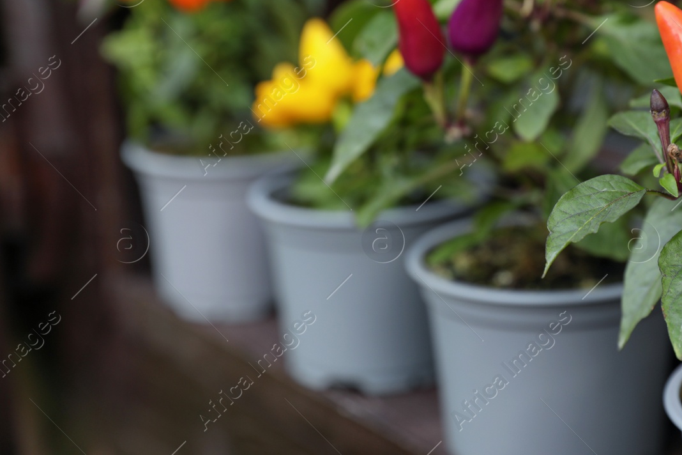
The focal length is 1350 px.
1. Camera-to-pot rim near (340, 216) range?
24.2 inches
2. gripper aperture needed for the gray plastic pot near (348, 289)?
4.4 inches
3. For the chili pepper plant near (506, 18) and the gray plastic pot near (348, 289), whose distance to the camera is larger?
the gray plastic pot
